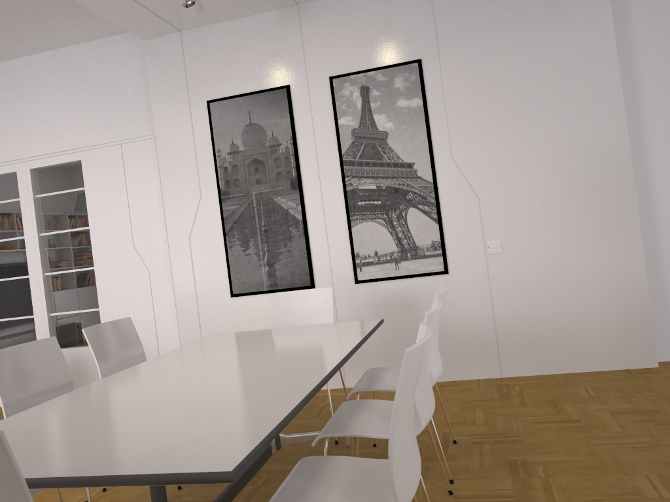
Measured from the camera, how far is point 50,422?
208 centimetres

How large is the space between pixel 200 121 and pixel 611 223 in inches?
140

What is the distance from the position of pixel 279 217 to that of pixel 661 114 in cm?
317

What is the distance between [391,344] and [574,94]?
8.11ft

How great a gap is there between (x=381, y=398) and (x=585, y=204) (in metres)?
2.19

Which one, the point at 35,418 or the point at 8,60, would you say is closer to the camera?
the point at 35,418

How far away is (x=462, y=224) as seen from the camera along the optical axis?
472 cm

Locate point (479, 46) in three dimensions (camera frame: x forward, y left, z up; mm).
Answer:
(4660, -1164, 1550)

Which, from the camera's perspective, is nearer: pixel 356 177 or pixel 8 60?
pixel 356 177

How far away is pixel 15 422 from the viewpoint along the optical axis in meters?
2.14

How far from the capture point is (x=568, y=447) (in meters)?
3.09

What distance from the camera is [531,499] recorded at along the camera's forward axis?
8.41 ft

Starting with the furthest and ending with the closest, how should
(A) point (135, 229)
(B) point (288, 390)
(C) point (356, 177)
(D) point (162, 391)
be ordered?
(A) point (135, 229) → (C) point (356, 177) → (D) point (162, 391) → (B) point (288, 390)

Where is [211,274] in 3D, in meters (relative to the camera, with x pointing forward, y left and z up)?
(5.23, 1.11, -0.32)

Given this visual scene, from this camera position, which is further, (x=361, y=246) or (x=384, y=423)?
(x=361, y=246)

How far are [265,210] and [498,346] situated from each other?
7.42 ft

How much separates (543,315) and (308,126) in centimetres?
248

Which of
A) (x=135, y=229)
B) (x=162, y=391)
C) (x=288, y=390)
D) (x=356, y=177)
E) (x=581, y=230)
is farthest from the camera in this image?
(x=135, y=229)

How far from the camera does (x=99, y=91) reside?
5.65 metres

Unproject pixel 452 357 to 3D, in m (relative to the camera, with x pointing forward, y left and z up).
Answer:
(4.76, -0.96, -0.98)

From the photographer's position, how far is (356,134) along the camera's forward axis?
489cm

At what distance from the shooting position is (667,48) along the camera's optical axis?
4.50m

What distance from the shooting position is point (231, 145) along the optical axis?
5.15 m
